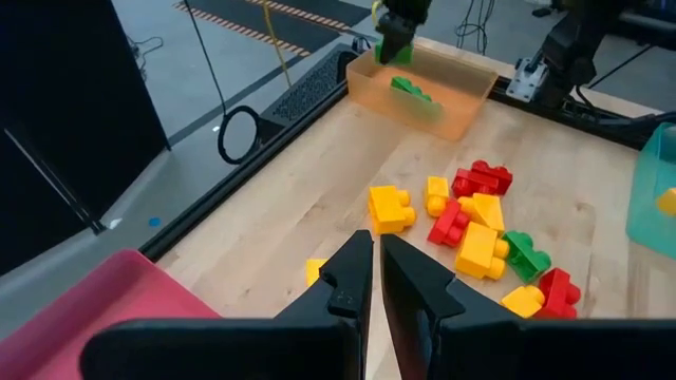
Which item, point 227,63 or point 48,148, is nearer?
point 48,148

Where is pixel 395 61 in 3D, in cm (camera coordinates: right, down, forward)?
(12.3, -29.6, 76.7)

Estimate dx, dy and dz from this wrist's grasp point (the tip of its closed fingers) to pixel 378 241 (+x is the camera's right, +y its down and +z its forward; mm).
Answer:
(43, 48, 373)

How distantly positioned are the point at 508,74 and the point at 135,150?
1552mm

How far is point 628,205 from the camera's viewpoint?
0.55 metres

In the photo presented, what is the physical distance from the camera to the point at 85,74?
4.066ft

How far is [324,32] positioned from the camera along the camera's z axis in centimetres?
277.1

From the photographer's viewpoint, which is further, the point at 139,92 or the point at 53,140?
the point at 139,92

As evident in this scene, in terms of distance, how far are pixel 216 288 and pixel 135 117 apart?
4.629ft

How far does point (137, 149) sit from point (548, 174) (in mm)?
1652

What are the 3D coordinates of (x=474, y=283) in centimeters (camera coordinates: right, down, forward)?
(17.5, 11.8, 44.7)

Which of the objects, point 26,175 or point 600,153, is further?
point 26,175

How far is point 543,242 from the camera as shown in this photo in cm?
49.4

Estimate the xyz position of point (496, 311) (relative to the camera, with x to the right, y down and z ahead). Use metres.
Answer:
(0.027, 0.021, 0.059)

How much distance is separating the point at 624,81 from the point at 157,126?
2993 mm

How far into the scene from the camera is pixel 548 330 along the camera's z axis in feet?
0.11

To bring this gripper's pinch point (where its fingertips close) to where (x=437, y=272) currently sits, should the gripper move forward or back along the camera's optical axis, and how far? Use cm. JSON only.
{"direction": "back", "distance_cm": 3.4}

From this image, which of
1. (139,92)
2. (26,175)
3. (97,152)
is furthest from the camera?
(139,92)

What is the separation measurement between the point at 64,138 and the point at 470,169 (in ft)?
4.56

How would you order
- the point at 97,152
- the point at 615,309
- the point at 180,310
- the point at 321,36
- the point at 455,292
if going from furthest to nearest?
the point at 321,36
the point at 97,152
the point at 615,309
the point at 180,310
the point at 455,292

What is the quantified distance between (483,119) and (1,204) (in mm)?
1509

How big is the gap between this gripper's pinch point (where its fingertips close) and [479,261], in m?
0.36

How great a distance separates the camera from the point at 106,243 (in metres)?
1.41

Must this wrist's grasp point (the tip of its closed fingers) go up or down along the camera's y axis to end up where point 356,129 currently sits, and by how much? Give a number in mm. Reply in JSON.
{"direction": "up", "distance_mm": 139}

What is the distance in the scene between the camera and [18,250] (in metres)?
1.26

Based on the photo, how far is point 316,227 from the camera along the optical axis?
491 mm

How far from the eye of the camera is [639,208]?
503mm
